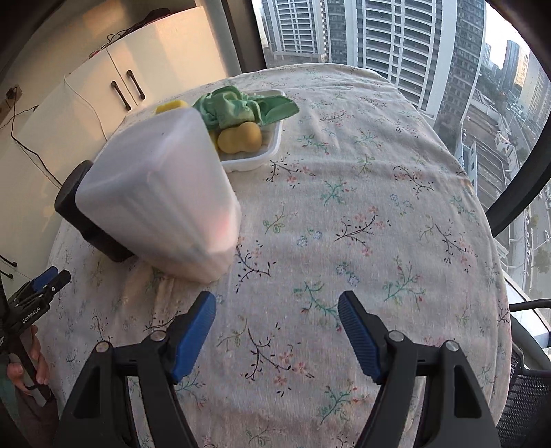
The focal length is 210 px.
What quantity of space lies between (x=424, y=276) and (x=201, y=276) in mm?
201

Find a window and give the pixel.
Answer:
[395, 31]

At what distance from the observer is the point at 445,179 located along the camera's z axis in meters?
0.20

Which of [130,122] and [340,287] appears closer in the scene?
[340,287]

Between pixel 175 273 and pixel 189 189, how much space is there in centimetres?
8.9

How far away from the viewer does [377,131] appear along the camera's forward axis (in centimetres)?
25.1

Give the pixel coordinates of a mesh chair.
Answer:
(530, 389)

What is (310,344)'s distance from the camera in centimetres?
15.0

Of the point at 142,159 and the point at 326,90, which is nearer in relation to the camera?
the point at 142,159

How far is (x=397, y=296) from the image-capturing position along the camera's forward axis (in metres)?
0.15

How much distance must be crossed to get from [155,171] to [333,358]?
0.17m

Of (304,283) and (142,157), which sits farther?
(304,283)

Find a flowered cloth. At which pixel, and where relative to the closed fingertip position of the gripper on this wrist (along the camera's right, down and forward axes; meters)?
[362, 214], offset (0.083, -0.061, 0.066)

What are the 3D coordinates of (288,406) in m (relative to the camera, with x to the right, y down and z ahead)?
(0.009, 0.131, 0.127)

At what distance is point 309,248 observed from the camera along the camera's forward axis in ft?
0.61

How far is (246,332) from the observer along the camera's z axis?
0.530 ft

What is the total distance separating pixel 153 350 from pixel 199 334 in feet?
0.09

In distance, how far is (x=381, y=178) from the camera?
0.21 metres

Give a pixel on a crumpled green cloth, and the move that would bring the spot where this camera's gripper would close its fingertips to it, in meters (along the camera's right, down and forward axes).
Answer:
[238, 104], offset (-0.048, -0.200, 0.089)

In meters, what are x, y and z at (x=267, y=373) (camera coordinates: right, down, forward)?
(-0.007, 0.106, 0.143)

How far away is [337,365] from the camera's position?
138 millimetres

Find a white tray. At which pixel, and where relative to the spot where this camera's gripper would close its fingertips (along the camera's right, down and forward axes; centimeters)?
(271, 146), offset (-0.6, -13.6, 8.4)
